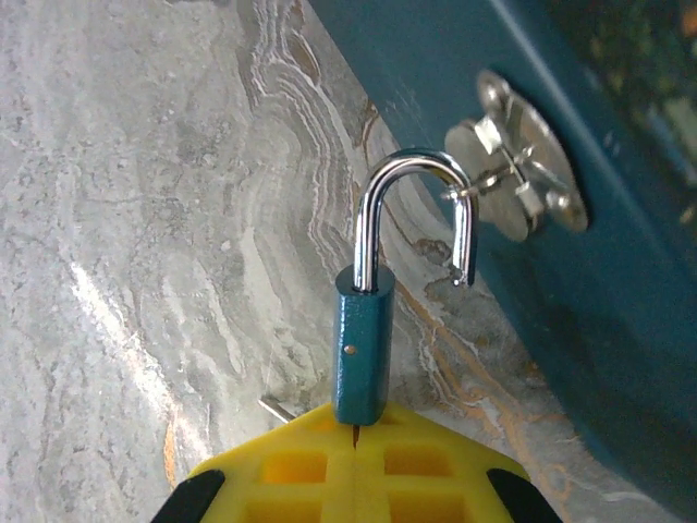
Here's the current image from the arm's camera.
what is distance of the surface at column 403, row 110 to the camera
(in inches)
around 4.0 in
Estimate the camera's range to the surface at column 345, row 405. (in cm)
around 7.6 cm
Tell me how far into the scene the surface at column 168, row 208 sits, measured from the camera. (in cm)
around 11.7 cm
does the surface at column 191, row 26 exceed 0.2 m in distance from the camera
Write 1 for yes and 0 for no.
0
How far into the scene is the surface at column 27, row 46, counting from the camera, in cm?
around 12.0 cm
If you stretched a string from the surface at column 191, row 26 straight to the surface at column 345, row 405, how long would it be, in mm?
around 112 mm
